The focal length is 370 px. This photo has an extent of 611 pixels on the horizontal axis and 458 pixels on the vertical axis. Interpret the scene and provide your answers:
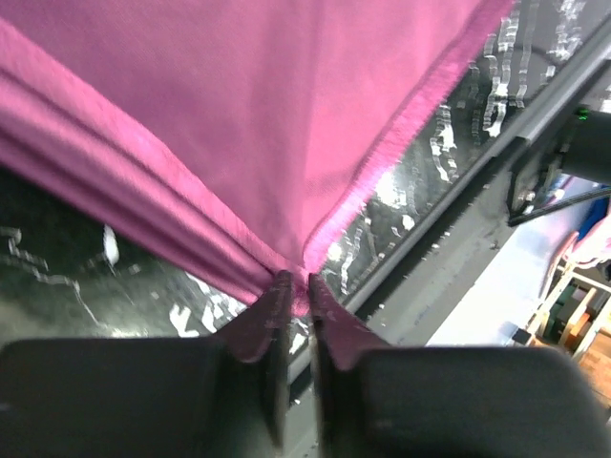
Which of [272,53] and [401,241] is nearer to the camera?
[272,53]

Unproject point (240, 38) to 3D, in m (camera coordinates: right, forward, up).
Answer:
(-0.020, 0.112, 0.059)

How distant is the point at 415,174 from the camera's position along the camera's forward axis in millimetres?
219

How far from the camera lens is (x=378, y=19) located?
0.148 meters

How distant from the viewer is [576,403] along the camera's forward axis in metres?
0.031

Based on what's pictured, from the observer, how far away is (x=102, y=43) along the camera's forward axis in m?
0.090

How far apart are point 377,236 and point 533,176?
0.216m

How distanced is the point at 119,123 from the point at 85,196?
2.1 centimetres

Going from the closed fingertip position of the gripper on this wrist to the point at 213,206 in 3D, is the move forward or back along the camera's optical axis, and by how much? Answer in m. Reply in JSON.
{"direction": "back", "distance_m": 0.028}

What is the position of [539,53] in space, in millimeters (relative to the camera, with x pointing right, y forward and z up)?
(170, 268, 130)

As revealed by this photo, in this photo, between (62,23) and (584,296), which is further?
(584,296)

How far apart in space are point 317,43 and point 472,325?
41.8cm

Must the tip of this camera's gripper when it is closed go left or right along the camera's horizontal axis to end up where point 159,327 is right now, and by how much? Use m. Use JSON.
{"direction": "left", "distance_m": 0.053}

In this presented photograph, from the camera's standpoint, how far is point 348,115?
6.24 inches

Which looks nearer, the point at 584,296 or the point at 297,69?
the point at 297,69

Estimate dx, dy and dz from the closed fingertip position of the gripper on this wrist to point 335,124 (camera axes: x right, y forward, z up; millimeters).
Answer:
(14, 6, 64)

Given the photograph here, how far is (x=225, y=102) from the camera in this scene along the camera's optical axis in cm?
11.8

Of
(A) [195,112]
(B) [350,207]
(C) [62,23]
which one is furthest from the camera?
(B) [350,207]

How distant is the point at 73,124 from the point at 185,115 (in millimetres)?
32

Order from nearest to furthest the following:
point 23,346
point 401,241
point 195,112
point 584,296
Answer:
1. point 23,346
2. point 195,112
3. point 401,241
4. point 584,296

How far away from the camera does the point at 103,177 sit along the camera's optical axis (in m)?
0.094

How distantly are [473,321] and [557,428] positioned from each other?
1.509ft

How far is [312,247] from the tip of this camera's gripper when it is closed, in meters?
0.025

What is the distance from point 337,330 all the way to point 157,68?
0.084m

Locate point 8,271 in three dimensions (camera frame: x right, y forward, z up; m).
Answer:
(-0.079, 0.098, -0.010)

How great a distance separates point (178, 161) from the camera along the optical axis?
111mm

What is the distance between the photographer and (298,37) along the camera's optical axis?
126 millimetres
